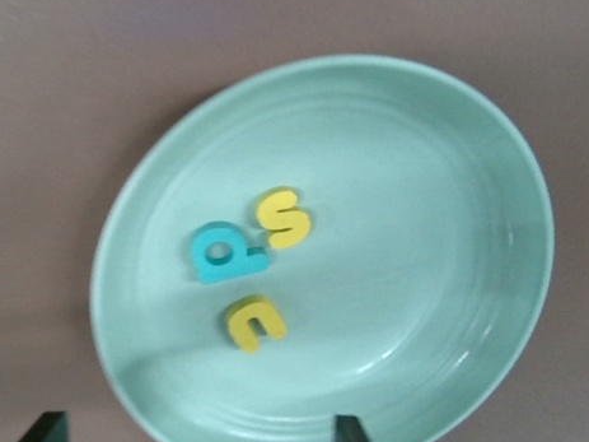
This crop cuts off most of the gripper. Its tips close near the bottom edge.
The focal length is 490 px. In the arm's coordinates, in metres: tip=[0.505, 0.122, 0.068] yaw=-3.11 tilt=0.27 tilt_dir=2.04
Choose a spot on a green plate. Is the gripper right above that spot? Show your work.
Green plate: at (463, 325)
Spot straight below the gripper: (195, 328)
Error right in the picture ≈ 0.132 m
Error up in the picture ≈ -0.006 m
Picture right, in the arm's axes = (cos(yaw), sin(yaw)) = (cos(-3.11), sin(-3.11)) = (-1.000, -0.032)
Picture up, in the arm's axes = (-sin(yaw), cos(yaw)) = (0.032, -1.000)
Move = error right * picture right + error up * picture up = 0.132 * (-1.000, -0.032) + (-0.006) * (0.032, -1.000) = (-0.132, 0.002) m
Goal = tip + move = (0.505, 0.122) + (-0.132, 0.002) = (0.373, 0.124) m
Length of the move = sqrt((-0.132)^2 + 0.002^2) = 0.132 m
Lined up (within 0.02 m)? 0.132 >= 0.02, so no
